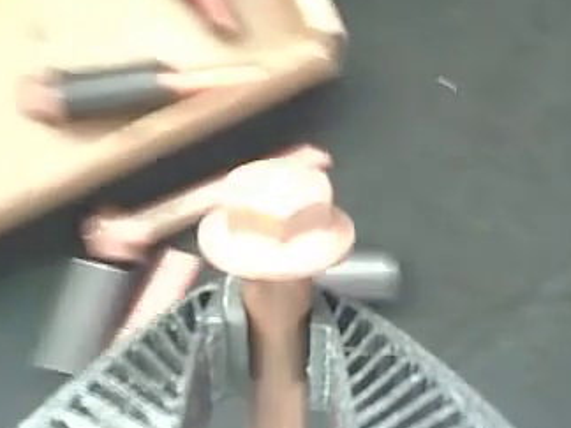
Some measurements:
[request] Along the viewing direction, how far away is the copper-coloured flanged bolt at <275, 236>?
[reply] Around 0.115 m
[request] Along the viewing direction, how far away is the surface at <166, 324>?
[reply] Around 0.119 m
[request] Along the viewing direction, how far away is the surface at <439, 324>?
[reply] Around 0.254 m
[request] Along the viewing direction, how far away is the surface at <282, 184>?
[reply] Around 0.116 m
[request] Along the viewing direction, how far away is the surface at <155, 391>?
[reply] Around 0.104 m
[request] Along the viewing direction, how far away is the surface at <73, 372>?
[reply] Around 0.252 m
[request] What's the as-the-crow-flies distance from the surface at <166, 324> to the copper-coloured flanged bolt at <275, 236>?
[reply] Around 0.021 m
